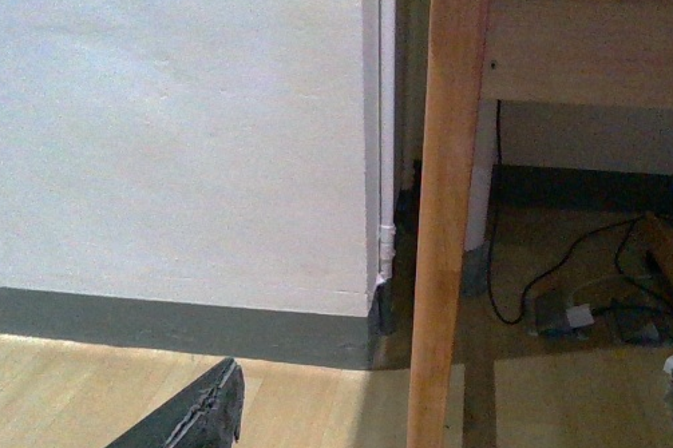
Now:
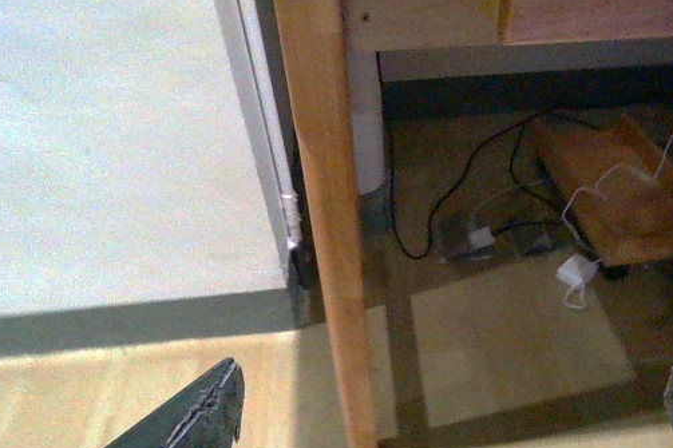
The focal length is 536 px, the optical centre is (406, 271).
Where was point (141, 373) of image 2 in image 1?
hidden
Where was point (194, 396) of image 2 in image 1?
on the gripper
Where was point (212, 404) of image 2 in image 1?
on the gripper
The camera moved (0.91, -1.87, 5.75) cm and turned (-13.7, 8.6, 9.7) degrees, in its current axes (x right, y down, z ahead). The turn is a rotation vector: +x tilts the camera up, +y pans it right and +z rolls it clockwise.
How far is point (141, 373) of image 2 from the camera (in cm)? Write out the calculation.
Match in image 1: hidden, so can't triangulate
Depth by eye ≈ 90.8 cm
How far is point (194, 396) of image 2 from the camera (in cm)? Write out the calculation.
Match in image 1: it moves with the camera, so can't triangulate
Depth by eye ≈ 8.6 cm
